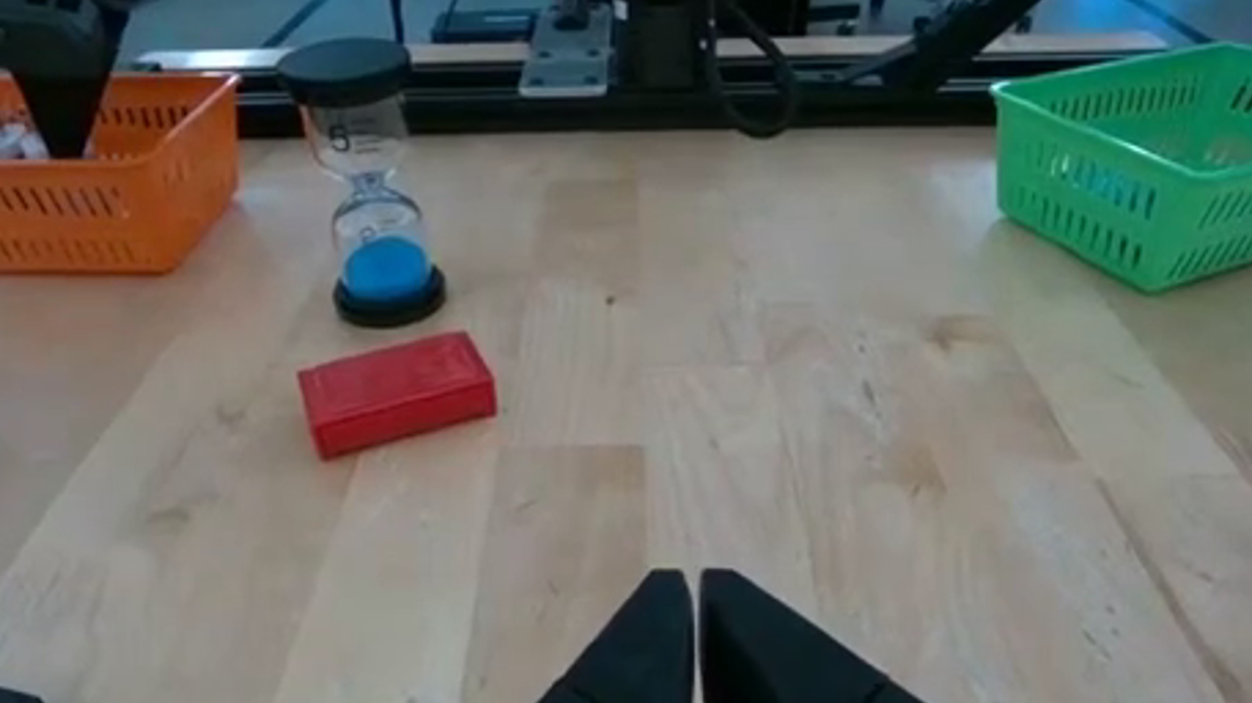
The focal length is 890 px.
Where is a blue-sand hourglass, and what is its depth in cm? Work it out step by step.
Pixel: (341, 75)
Edges: (337, 38), (407, 321)
Span in pixels = sqrt((407 - 337)**2 + (321 - 38)**2) = 292 px
True span ~ 10.4 cm
Distance from the camera = focal length * true span / span in pixels = 890 * 10.4 / 292 = 31.7 cm
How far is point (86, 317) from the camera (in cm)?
36.7
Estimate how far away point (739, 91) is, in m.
0.50
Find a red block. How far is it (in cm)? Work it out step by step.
Pixel: (404, 391)
Edges: (309, 415), (487, 369)
Span in pixels = sqrt((487 - 309)**2 + (415 - 369)**2) = 184 px
True span ~ 6.0 cm
Distance from the camera = focal length * true span / span in pixels = 890 * 6.0 / 184 = 29.0 cm
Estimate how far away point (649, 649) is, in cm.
8.2
